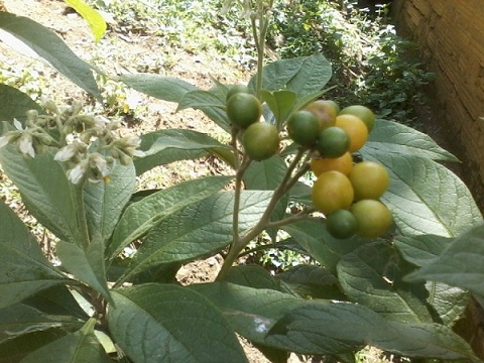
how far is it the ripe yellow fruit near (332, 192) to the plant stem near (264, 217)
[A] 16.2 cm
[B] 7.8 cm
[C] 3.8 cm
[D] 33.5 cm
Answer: C
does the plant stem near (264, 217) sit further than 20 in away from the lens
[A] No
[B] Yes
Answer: A
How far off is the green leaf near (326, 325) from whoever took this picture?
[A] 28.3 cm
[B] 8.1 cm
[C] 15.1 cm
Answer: A
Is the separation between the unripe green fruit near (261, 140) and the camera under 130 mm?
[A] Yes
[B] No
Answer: B
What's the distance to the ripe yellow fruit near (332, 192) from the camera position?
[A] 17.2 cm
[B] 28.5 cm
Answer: B
